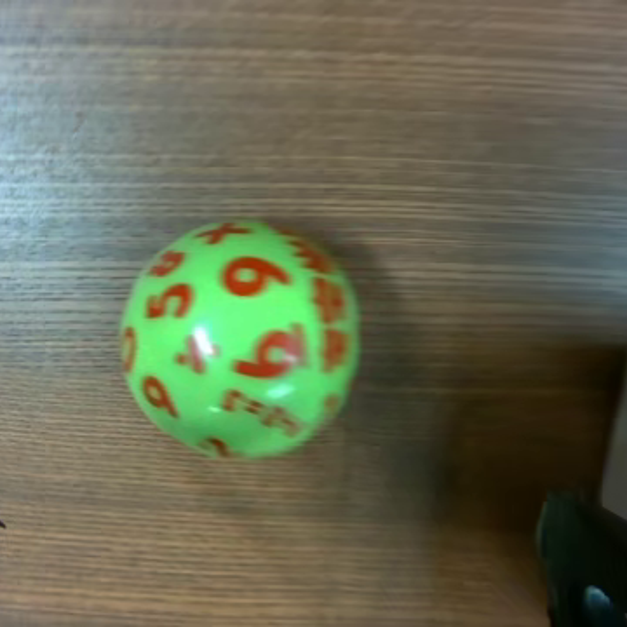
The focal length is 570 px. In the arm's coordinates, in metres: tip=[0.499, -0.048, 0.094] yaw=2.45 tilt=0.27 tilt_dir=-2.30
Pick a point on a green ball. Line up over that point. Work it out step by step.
Green ball: pixel (242, 316)
Where the gripper would land: (263, 425)
Error right in the image ≈ -0.005 m
Error up in the image ≈ 0.027 m
Image right, in the arm's axes = (cos(yaw), sin(yaw)) = (cos(2.45), sin(2.45)) = (-0.770, 0.638)
Image up, in the arm's axes = (-sin(yaw), cos(yaw)) = (-0.638, -0.770)
Move = error right × image right + error up × image up = -0.005 × (-0.770, 0.638) + 0.027 × (-0.638, -0.770) = (-0.013, -0.024) m
Target = tip + move = (0.499, -0.048) + (-0.013, -0.024) = (0.486, -0.072) m
Distance to move = √((-0.013)² + (-0.024)²) = 0.027 m
Lined up to begin with (within 0.02 m)? 0.027 ≥ 0.02, so no
